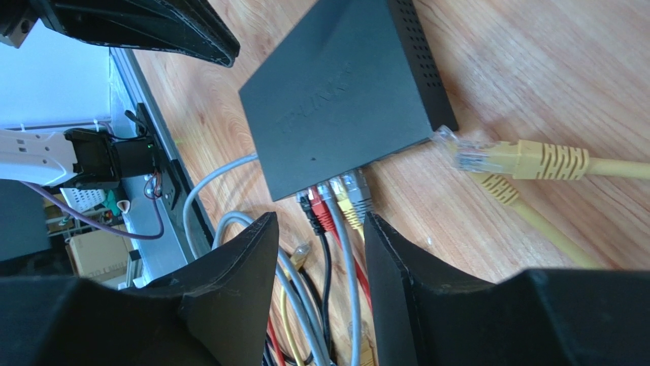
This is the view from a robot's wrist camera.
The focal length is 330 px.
The lateral offset of the seated plugs seen at [346, 205] from the gripper fingertips is 1.8 cm to the right.
Counting only the direction the gripper points, the seated plugs seen at [346, 205] is ahead of the jaw tips by 4.7 cm.
